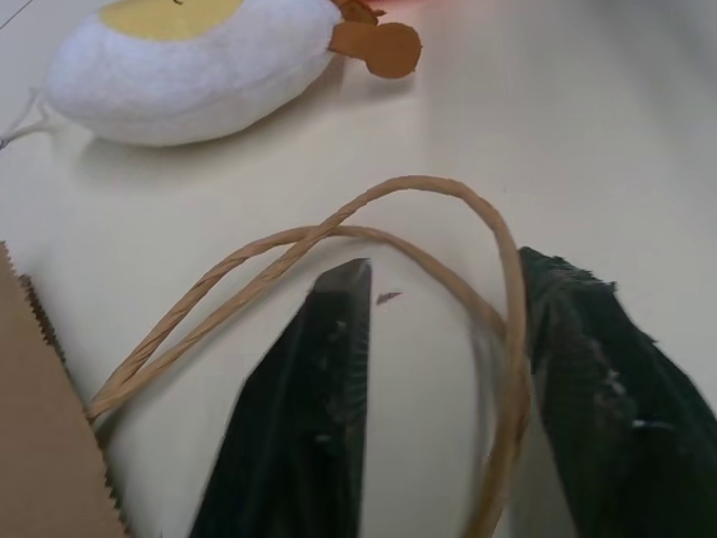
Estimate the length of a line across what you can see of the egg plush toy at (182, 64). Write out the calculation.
Actual span ≈ 11.1 cm
Opposite edges: (50, 105), (368, 7)
Apparent span = √((368 − 50)² + (105 − 7)²) = 333 px
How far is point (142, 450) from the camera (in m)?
0.115
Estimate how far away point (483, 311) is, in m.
0.124
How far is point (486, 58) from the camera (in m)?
0.193
